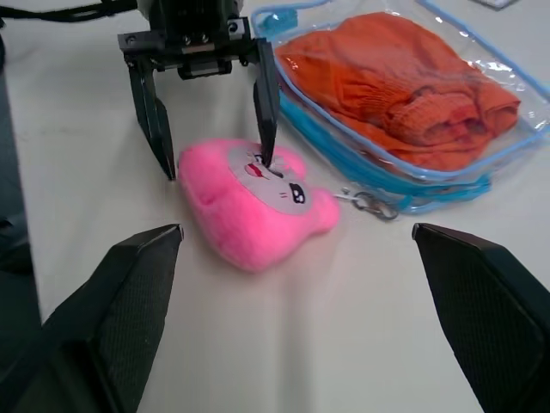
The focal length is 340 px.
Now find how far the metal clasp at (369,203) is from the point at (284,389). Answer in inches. Straight line: 5.4 in.
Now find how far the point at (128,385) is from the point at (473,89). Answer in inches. Straight line: 13.0 in.
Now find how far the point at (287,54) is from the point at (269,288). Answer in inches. Straight line: 8.5 in.
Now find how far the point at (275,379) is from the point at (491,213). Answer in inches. Straight line: 7.7 in.
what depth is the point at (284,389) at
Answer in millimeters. Around 169 mm.
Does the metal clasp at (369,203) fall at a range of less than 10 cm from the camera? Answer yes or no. no
